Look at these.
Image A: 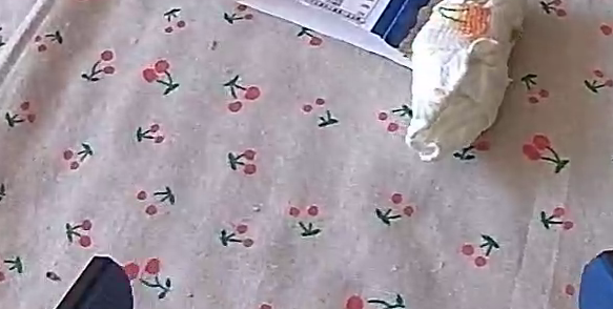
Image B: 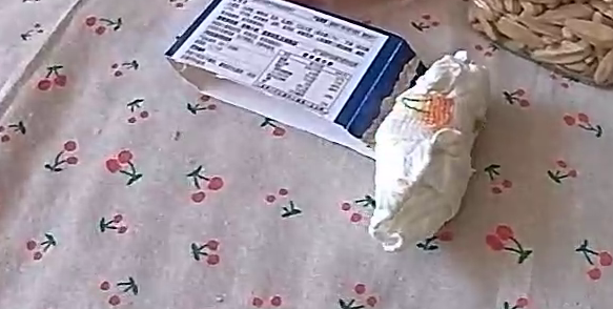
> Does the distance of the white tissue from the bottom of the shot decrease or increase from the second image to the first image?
increase
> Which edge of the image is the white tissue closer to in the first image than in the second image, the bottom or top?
top
